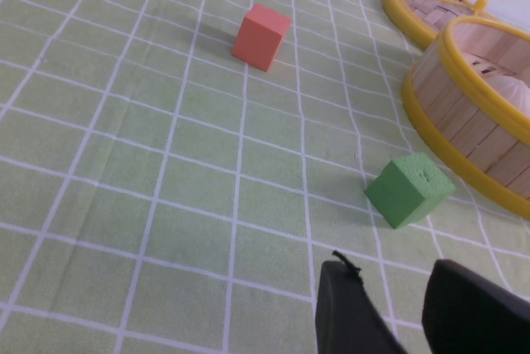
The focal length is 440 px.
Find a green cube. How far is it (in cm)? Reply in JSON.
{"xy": [410, 187], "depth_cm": 28.3}
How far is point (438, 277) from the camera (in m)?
0.107
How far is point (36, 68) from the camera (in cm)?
29.4
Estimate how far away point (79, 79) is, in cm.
30.0
